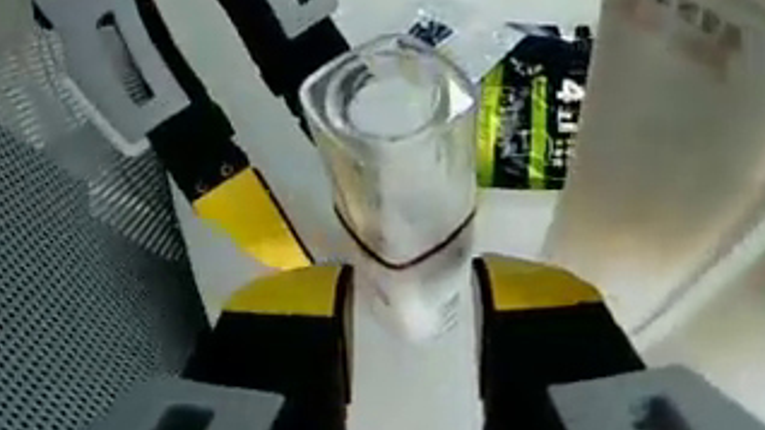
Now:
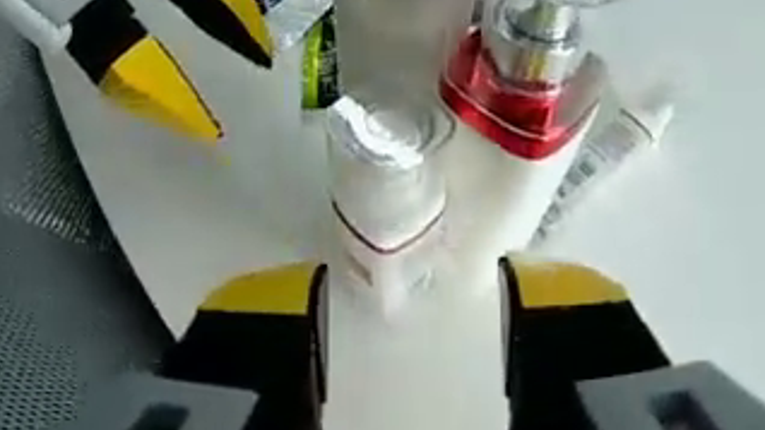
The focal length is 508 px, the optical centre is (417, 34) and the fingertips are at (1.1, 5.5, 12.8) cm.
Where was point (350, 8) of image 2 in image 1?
[614, 101]
